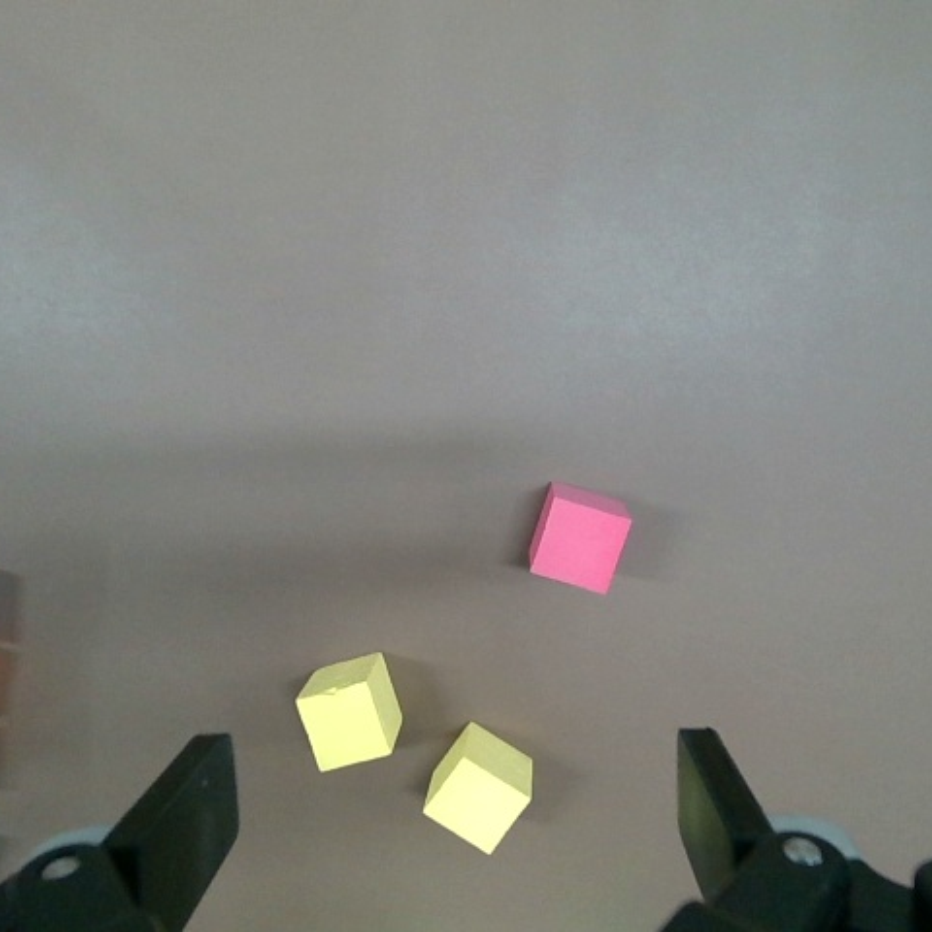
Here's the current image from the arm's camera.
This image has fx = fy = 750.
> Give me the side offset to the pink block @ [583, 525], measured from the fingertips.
right by 6.9 cm
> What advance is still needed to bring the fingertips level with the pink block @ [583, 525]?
37.6 cm
